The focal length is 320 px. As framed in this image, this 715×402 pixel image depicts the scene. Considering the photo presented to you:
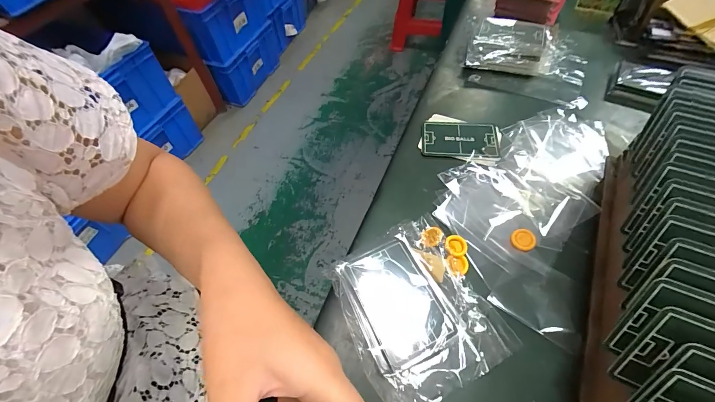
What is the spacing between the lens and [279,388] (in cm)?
16.9

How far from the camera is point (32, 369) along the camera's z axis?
16.4cm

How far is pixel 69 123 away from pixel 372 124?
1.325 meters

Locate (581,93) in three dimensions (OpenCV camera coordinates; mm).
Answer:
(282, -135, 400)

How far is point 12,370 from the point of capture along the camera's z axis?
15.7cm

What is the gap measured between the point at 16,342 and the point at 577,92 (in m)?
0.555

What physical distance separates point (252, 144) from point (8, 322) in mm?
1370

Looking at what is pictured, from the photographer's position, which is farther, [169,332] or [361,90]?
[361,90]

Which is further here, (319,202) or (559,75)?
(319,202)

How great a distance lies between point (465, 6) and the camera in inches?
22.49

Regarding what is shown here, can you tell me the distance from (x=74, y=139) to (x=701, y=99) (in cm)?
42.1

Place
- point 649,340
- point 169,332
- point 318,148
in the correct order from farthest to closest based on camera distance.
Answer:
point 318,148
point 169,332
point 649,340

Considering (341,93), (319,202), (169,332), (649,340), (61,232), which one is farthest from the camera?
(341,93)

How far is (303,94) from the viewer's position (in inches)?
65.44

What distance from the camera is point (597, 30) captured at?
476 millimetres

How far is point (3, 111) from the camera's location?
0.514ft

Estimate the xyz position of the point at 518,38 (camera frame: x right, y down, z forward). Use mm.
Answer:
(206, -209, 407)

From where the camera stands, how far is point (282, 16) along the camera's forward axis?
5.931ft

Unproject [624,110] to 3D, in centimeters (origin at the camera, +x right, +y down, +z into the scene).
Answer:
(33.2, -11.2, 39.4)

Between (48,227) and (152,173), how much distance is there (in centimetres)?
10.8

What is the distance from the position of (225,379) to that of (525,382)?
202 mm

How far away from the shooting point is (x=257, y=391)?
0.163 metres

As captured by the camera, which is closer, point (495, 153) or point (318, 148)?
point (495, 153)
